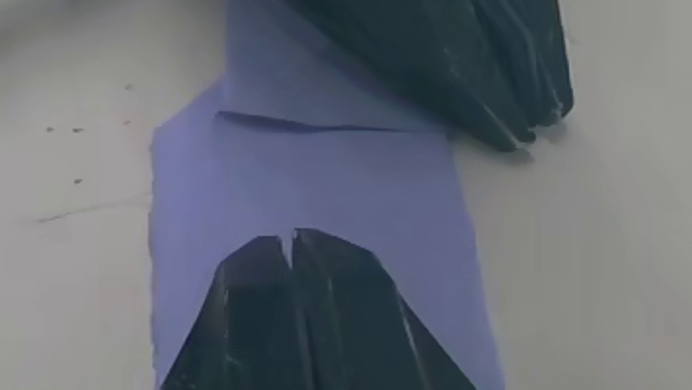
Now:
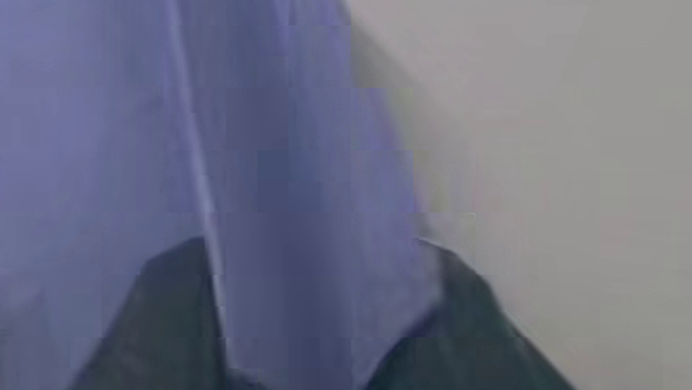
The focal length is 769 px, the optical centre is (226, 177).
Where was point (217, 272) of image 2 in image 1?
moved
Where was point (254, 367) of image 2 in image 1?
moved
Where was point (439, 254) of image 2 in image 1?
moved
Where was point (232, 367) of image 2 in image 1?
moved
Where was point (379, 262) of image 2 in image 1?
moved
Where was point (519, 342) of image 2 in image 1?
on the gripper
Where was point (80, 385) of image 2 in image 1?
on the gripper
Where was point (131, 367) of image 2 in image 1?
on the gripper
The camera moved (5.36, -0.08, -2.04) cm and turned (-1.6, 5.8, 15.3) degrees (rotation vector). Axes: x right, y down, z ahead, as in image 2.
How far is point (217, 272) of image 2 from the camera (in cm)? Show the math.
In image 1: it moved, so can't triangulate
Estimated depth ≈ 7.5 cm
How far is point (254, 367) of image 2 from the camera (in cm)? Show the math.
In image 1: it moved, so can't triangulate
Estimated depth ≈ 7.2 cm
